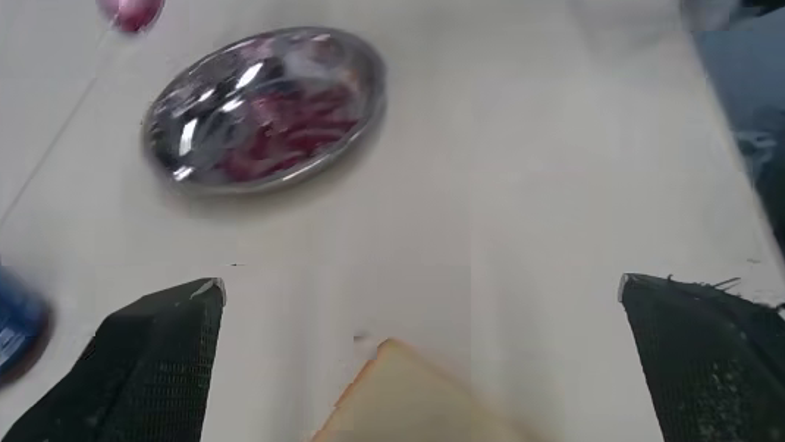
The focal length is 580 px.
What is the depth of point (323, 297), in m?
0.254
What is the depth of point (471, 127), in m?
0.305
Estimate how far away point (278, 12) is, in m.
0.423
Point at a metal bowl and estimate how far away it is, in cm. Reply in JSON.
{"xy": [267, 110], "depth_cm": 33.9}
